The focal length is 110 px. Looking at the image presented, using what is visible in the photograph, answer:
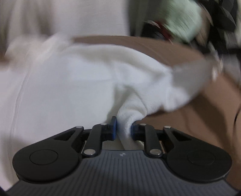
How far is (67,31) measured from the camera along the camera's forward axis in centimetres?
45.0

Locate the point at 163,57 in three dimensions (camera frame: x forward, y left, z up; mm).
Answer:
(366, -147, 141)

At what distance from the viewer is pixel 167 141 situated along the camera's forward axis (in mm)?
78

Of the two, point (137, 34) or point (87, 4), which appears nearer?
point (87, 4)

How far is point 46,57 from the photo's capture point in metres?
0.24

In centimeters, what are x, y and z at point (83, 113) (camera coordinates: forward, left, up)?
(16.9, 6.1, -2.4)

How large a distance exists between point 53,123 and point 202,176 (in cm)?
18.7

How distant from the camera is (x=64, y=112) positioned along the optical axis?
16.5 centimetres

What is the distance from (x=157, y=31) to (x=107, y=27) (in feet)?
1.52

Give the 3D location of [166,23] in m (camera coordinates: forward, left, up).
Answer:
(0.735, -0.367, 0.619)

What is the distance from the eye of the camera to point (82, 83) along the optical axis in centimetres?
20.2

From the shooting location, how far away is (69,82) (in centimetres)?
20.4

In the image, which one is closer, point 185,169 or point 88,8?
point 185,169

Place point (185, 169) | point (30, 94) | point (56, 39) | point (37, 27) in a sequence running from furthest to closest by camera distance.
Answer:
point (37, 27)
point (56, 39)
point (30, 94)
point (185, 169)

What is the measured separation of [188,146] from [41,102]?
0.22 m

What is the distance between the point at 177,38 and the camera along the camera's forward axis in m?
0.82

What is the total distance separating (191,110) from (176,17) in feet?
2.95

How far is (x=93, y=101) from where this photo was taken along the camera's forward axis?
0.589 feet

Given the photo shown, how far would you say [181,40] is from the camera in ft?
2.70

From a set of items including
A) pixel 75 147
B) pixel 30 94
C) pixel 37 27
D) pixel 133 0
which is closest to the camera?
pixel 75 147

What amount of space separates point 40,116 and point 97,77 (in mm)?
129

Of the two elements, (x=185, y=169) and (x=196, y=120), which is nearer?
(x=185, y=169)

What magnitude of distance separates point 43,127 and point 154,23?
3.180 ft
